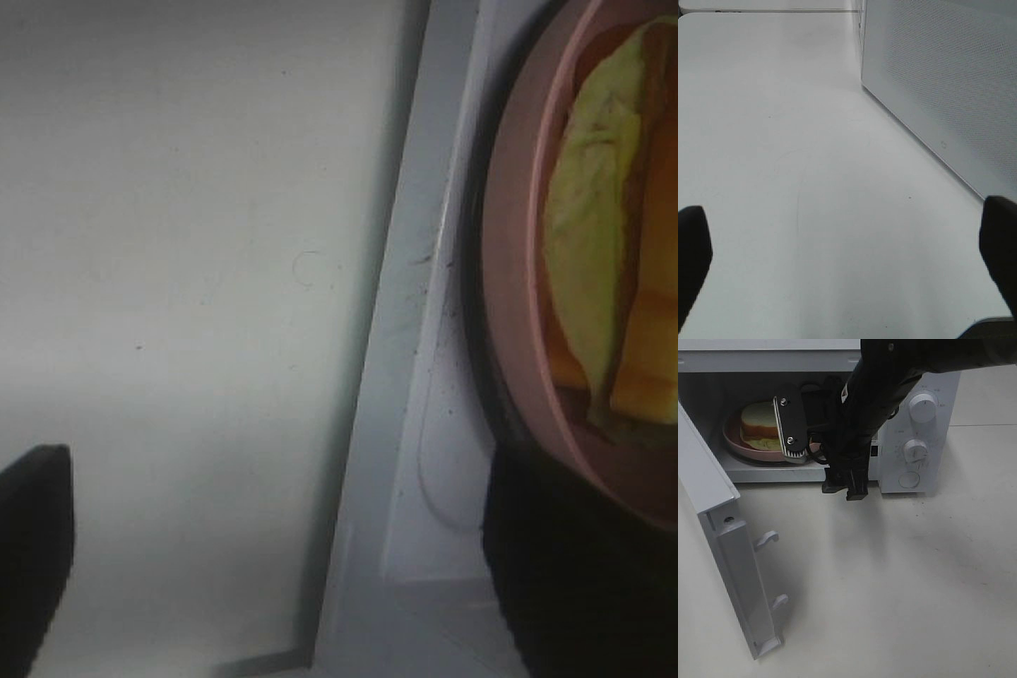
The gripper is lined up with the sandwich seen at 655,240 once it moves 12.1 centimeters to the right and 1.3 centimeters up.
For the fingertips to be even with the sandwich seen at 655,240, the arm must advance 11.5 centimeters.
